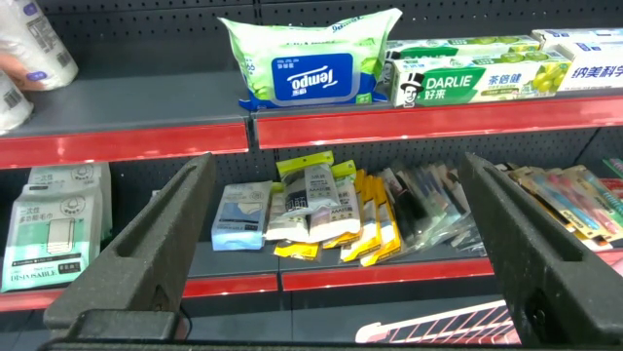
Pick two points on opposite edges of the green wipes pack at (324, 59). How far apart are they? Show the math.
Physical span ≈ 17.0 cm
Endpoints: (238, 64), (384, 56)
Span in pixels = √((384 - 238)² + (64 - 56)²) = 146 px
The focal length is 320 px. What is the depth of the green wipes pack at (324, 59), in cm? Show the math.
Distance = focal length × physical span / span in pixels = 320 × 17.0 / 146 = 37.3 cm
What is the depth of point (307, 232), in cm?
75.8
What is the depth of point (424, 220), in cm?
76.4
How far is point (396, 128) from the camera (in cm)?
41.5
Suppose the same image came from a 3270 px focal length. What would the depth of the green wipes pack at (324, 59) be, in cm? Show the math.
Distance = focal length × physical span / span in pixels = 3270 × 17.0 / 146 = 380.8 cm
